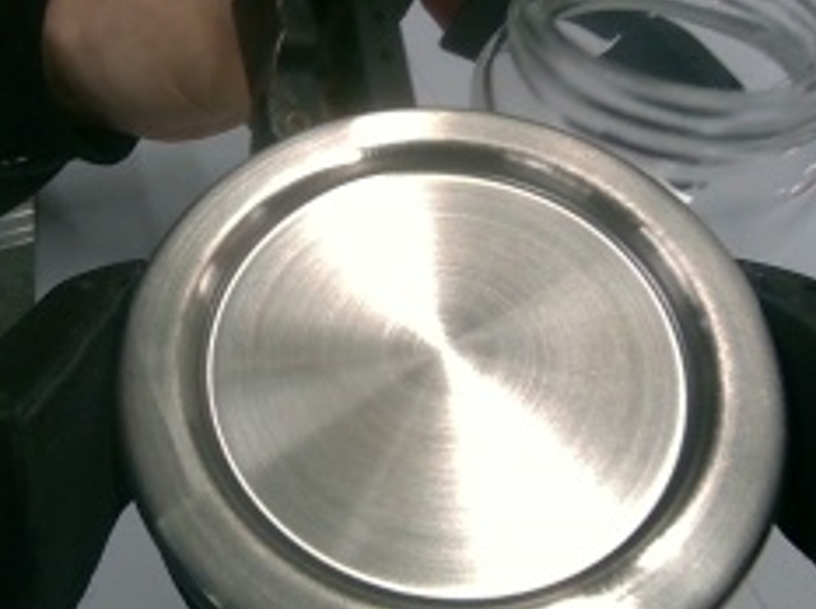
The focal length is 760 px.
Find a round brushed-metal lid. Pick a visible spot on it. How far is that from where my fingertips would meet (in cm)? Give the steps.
Where the fingertips would meet: at (423, 306), depth ≈ 11.2 cm
Round brushed-metal lid: at (446, 376), depth ≈ 7.4 cm
Ahead = object depth - fingertip depth = 7.4 - 11.2 = -3.8 cm
Right of the fingertips ≈ -0.1 cm
Down from the fingertips ≈ 0.5 cm
Distance = sqrt(ahead^2 + right^2 + down^2) = sqrt((-3.8)^2 + (-0.1)^2 + 0.5^2) = 3.8 cm
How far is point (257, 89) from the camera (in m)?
0.153
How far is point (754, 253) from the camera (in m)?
0.306
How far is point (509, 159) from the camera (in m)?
0.086
